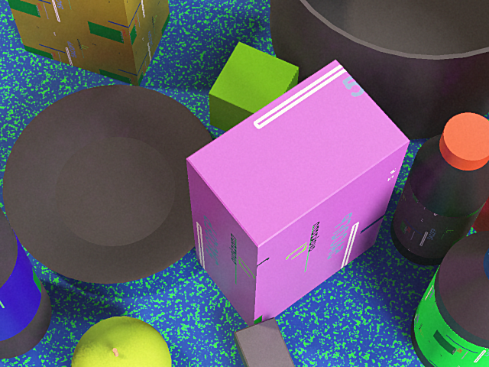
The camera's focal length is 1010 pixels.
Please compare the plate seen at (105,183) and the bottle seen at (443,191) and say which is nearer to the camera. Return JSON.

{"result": "bottle"}

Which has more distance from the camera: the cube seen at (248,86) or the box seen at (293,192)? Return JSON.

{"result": "cube"}

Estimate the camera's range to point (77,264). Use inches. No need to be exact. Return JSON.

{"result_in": 26}

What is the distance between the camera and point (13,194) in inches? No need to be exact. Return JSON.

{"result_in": 27}

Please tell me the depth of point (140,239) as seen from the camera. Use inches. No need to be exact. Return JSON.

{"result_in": 27}

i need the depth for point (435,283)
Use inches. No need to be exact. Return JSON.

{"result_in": 23}

